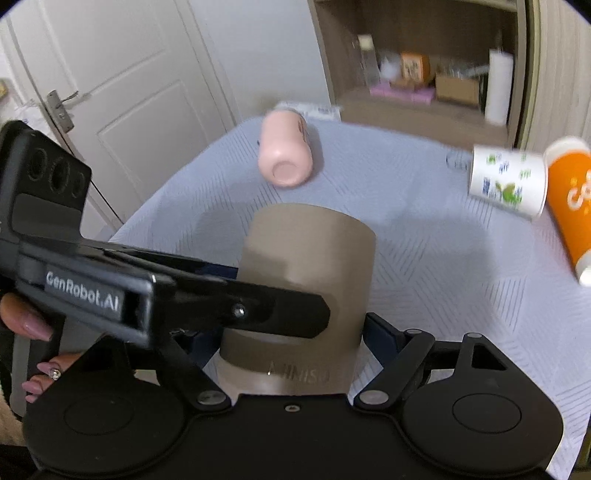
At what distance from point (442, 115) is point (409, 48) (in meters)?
0.309

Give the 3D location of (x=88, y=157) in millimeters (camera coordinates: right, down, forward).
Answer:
(-867, -423, 882)

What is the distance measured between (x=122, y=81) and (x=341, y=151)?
44.57 inches

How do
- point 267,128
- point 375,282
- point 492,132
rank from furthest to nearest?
point 492,132, point 267,128, point 375,282

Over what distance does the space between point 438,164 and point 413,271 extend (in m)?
0.160

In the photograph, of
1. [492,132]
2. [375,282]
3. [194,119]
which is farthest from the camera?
[194,119]

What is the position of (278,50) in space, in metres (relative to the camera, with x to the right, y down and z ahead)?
(-0.057, -0.895, 0.953)

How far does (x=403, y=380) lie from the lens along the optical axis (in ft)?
0.206

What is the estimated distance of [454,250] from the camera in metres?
0.209

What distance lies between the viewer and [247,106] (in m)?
1.324

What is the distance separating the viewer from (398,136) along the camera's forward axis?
329 millimetres

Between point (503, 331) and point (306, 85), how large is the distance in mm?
1202

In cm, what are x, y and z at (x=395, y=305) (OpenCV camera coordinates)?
(7.7, 3.7, 19.4)

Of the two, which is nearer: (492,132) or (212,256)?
(212,256)

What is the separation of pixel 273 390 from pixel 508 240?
24.1cm

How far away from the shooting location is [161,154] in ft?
3.846

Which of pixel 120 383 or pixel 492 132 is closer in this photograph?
pixel 120 383

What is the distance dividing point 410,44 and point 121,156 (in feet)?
3.979

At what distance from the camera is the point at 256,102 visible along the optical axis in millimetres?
1274

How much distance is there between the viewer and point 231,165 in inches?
14.75

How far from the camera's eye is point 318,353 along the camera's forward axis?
4.06 inches

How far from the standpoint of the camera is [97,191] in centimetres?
98.0

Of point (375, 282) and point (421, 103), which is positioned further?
point (421, 103)
